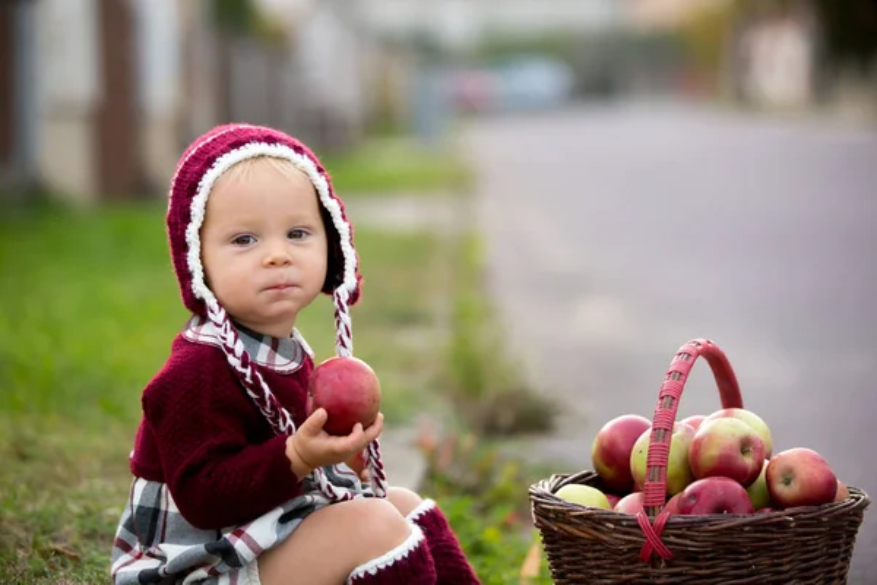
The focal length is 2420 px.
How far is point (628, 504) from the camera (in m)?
5.310
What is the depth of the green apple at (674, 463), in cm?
547.4
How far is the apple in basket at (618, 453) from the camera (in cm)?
576.6
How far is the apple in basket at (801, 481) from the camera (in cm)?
519.3
